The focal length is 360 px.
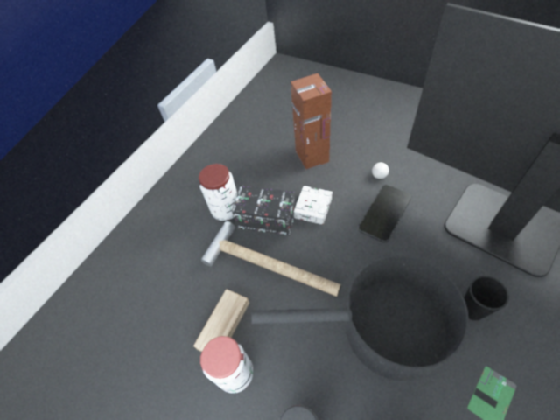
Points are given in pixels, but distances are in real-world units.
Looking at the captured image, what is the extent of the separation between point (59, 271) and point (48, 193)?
1.588 metres

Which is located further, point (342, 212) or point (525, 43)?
point (342, 212)

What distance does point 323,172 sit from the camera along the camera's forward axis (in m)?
0.965

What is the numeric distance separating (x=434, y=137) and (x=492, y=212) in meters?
0.238

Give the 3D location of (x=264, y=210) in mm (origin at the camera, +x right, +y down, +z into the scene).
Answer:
(-34, 1, 819)

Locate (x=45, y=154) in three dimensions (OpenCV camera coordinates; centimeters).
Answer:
(-150.2, -35.6, 233.7)

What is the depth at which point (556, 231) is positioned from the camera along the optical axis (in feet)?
2.617

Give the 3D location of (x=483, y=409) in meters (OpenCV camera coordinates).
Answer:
(0.351, 0.343, 0.628)

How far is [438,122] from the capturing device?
28.96 inches

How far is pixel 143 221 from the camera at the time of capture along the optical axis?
925 mm

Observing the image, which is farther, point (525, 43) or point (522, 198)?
point (522, 198)

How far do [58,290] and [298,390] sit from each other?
23.09 inches

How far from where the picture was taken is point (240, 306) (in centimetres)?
74.5

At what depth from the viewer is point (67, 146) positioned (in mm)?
2362

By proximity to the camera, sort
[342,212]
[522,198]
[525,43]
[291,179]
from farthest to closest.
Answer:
[291,179] > [342,212] > [522,198] > [525,43]

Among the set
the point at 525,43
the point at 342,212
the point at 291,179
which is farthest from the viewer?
the point at 291,179

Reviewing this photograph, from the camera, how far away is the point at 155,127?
2395mm

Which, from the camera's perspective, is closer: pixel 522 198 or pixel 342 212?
pixel 522 198

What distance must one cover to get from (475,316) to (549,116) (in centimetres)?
37.3

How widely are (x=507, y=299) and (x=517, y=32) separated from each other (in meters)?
0.438

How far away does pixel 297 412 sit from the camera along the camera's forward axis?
0.545 metres

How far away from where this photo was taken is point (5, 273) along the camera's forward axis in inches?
72.76

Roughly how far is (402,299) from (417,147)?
0.335 metres
